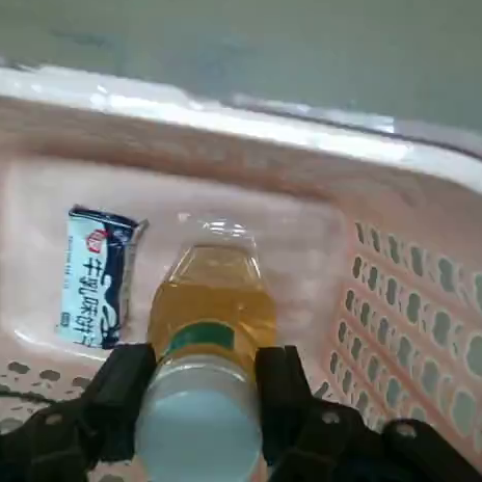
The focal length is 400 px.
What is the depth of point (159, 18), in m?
0.25
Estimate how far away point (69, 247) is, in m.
0.26
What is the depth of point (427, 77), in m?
0.26
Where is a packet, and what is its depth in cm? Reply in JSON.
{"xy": [95, 280], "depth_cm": 25.8}
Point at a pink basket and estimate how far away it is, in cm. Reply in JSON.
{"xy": [438, 326], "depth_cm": 16.5}
